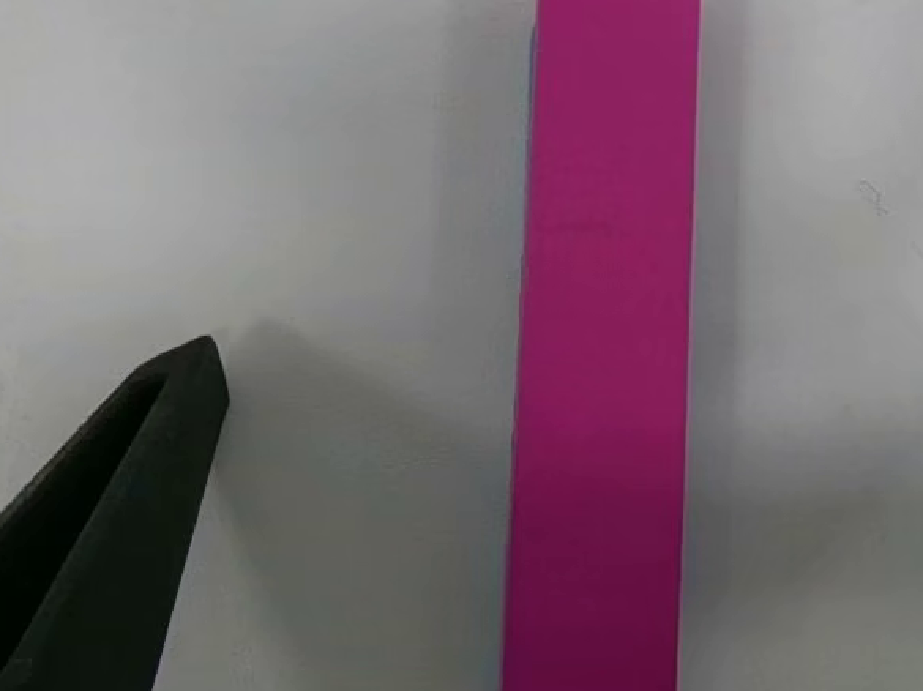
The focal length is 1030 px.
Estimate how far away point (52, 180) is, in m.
0.136
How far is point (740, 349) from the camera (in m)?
0.137
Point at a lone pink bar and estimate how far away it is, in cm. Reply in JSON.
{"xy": [601, 437], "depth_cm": 12.0}
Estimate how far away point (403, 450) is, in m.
0.133
